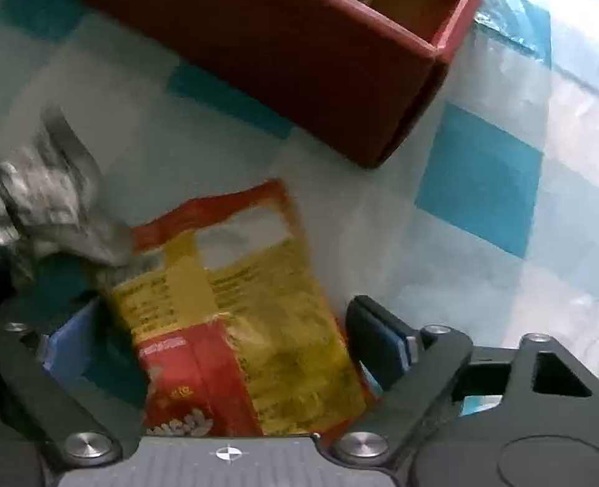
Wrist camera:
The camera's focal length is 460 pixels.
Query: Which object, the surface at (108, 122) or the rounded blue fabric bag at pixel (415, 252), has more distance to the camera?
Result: rounded blue fabric bag not found
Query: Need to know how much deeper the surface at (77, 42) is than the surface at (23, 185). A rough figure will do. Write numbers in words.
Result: thirty-nine millimetres
